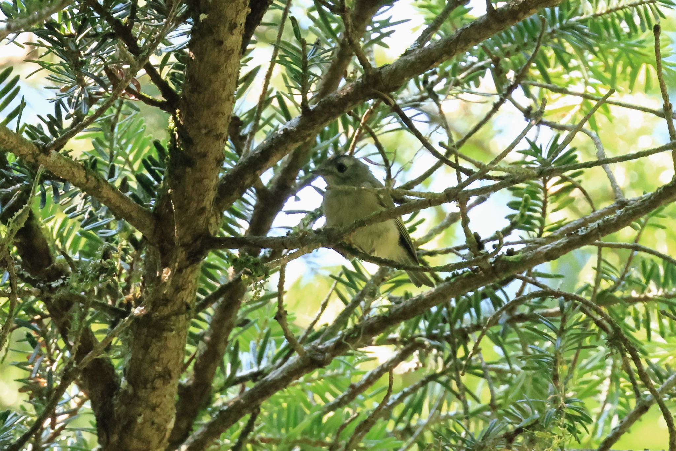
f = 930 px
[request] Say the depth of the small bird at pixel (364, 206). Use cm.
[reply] 59.7 centimetres.
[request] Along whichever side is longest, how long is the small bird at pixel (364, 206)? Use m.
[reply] 0.103 metres.
